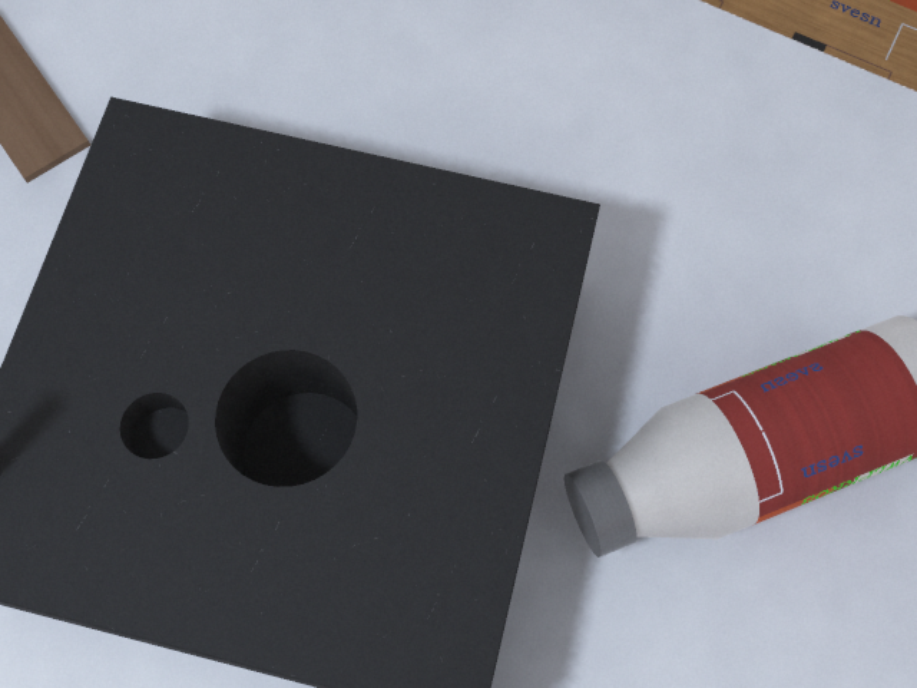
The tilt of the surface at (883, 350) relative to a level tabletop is 27°.
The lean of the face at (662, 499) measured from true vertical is 57°.
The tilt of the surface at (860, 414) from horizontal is 15°.
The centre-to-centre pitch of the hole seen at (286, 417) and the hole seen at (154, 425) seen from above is 4.1 cm.
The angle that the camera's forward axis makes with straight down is 20°.
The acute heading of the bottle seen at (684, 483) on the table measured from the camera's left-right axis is 22°.
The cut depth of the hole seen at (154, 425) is 1.7 cm.
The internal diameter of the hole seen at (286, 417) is 4.4 cm.
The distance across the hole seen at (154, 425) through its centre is 2.1 cm.
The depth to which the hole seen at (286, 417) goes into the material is 4.6 cm.
